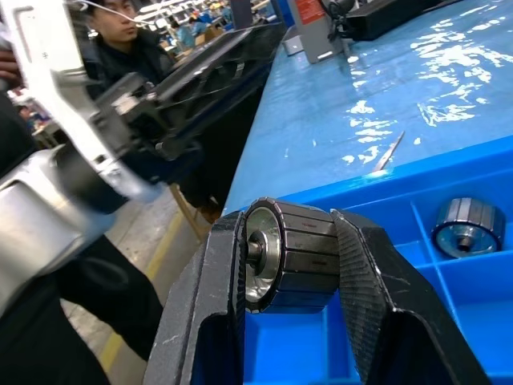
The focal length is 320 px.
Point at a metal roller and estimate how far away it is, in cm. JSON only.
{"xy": [292, 248], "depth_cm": 8.7}
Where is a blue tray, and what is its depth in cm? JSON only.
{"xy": [415, 182], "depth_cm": 17.9}
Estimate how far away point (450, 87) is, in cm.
34.8
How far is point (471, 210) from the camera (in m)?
0.17
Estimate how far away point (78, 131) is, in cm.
14.5
